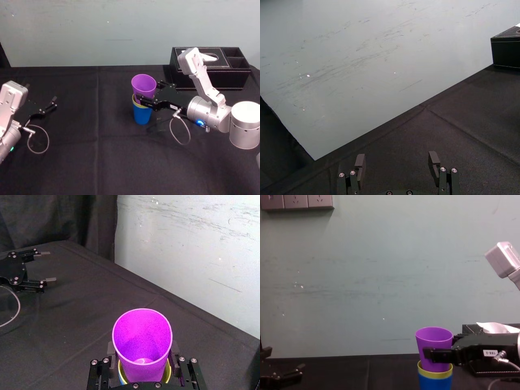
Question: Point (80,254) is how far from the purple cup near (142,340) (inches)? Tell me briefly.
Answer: roughly 22.4 inches

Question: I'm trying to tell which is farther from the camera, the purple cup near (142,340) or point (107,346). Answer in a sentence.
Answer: Point (107,346) is the farther one.

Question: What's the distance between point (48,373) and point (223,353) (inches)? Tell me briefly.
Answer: Straight line: 12.9 inches.

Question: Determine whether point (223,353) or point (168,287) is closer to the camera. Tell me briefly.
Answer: point (223,353)

